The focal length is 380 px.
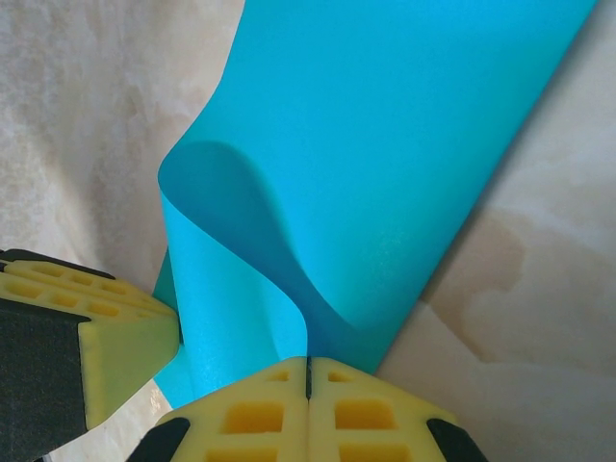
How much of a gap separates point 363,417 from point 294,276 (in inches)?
1.63

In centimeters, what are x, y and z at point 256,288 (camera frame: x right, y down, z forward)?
(-1.5, 1.5, 10.9)

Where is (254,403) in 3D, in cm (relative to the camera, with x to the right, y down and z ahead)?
(-1.0, 3.1, 7.0)

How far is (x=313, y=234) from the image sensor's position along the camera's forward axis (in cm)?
9.9

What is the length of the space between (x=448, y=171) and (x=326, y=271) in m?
0.038

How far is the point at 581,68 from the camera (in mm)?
64

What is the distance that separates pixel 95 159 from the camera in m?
0.198

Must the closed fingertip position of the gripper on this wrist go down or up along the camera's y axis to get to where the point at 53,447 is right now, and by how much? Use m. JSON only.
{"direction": "down", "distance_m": 0.029}

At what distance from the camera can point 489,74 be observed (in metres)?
0.071

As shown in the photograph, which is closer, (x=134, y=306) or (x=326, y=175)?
(x=326, y=175)

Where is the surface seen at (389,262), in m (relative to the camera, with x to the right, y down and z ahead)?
(0.019, 0.006, 0.087)

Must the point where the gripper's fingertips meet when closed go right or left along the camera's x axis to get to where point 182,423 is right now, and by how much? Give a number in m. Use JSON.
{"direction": "left", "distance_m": 0.021}

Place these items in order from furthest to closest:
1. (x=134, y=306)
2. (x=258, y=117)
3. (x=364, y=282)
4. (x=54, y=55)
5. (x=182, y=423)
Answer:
(x=54, y=55), (x=134, y=306), (x=258, y=117), (x=364, y=282), (x=182, y=423)

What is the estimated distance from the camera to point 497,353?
75mm

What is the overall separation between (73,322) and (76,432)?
1.41 inches

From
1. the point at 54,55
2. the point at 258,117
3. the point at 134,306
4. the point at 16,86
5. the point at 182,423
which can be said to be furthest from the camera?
the point at 16,86

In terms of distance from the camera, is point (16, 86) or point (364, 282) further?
point (16, 86)

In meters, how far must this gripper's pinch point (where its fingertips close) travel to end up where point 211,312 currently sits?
0.039

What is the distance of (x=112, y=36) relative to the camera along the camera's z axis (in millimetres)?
180

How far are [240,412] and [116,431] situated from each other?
16.5 cm

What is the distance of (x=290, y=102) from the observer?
0.341ft

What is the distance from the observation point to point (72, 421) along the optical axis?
114mm

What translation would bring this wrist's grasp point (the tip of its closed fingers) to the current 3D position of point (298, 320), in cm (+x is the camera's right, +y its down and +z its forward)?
(-0.3, -1.3, 0.8)

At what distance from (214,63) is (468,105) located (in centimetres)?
9.1

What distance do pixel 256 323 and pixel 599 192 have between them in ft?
0.281

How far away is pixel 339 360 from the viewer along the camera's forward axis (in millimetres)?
96
